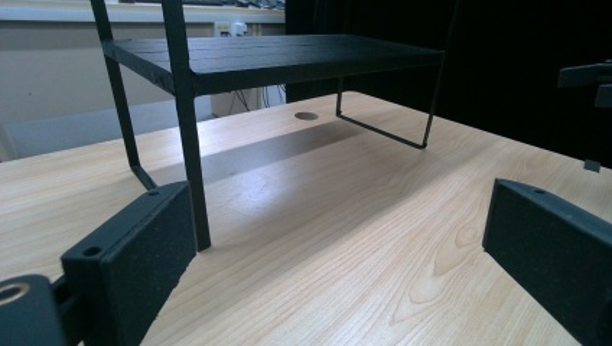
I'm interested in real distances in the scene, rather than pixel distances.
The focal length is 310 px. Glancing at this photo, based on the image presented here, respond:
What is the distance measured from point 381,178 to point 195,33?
59.04 inches

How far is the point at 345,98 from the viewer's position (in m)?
0.952

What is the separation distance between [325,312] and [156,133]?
47.4cm

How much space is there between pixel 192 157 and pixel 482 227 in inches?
14.42

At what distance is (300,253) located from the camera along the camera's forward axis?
1.100 ft

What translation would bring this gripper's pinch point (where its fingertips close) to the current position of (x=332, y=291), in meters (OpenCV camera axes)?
(0.015, 0.103, 0.178)

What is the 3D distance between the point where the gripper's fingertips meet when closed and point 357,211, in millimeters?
312

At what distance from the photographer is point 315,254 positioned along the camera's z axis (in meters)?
0.336

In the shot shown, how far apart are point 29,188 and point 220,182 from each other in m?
0.233

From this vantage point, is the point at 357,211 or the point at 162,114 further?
the point at 162,114

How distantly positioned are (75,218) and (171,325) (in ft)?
0.645

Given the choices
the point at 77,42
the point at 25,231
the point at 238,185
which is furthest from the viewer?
the point at 77,42

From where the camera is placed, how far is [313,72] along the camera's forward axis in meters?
0.323

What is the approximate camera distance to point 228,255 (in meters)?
0.321

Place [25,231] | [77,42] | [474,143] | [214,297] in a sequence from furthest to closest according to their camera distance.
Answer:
[77,42] → [474,143] → [25,231] → [214,297]

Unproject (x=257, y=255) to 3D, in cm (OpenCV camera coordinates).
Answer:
(-5.0, 8.6, 32.5)

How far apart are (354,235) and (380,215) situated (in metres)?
0.061

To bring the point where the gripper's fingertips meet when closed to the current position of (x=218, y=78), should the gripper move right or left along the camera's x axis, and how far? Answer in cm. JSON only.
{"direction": "left", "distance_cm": 8.0}

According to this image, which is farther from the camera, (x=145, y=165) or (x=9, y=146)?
(x=9, y=146)

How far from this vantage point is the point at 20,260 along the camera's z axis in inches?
11.42

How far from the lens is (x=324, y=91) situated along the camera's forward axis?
164.4cm

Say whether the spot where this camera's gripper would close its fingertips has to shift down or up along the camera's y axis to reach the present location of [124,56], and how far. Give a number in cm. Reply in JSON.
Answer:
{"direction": "up", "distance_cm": 12.4}

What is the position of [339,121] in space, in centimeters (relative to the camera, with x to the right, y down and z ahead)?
(8.0, -12.3, 74.6)

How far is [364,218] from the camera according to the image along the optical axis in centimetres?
40.5

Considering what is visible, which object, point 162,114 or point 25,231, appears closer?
point 25,231

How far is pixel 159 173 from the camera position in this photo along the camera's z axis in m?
0.455

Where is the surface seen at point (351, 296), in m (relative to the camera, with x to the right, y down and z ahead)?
(0.042, 0.114, 0.289)
